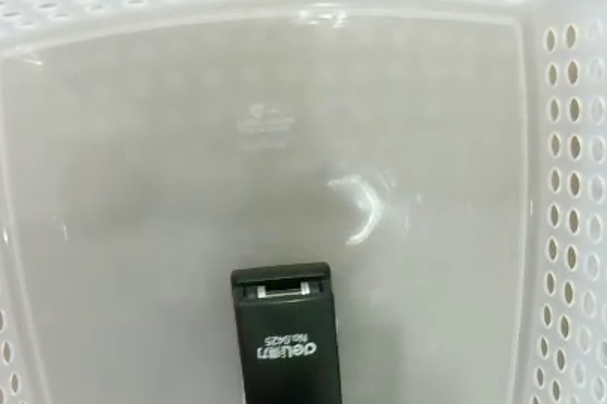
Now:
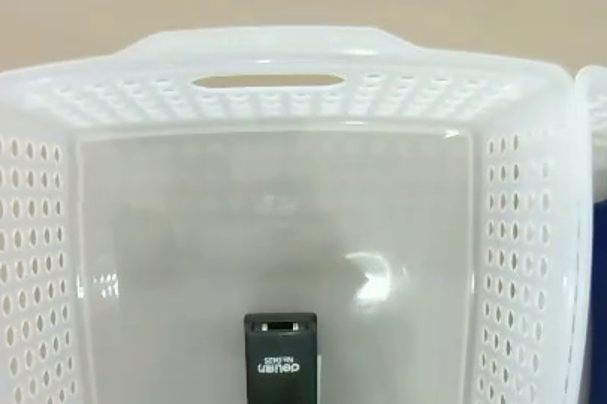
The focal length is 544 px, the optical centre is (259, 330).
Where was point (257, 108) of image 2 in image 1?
out of view
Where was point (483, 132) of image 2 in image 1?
[538, 18]
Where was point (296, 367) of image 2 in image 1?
[312, 348]
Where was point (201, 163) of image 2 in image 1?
[160, 69]
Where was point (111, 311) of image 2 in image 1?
[53, 278]
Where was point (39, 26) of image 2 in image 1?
out of view
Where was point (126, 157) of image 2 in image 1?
[58, 71]
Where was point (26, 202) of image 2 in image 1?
out of view
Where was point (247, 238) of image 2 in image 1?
[230, 166]
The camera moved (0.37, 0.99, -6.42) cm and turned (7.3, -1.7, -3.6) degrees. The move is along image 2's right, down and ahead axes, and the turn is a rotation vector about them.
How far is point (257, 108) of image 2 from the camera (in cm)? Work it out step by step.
Match in image 1: out of view, so can't triangulate
Estimated depth ≈ 21.3 cm
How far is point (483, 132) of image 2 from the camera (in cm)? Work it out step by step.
Match in image 1: (538, 18)
Lens distortion: too large to triangulate
Estimated depth ≈ 22.2 cm
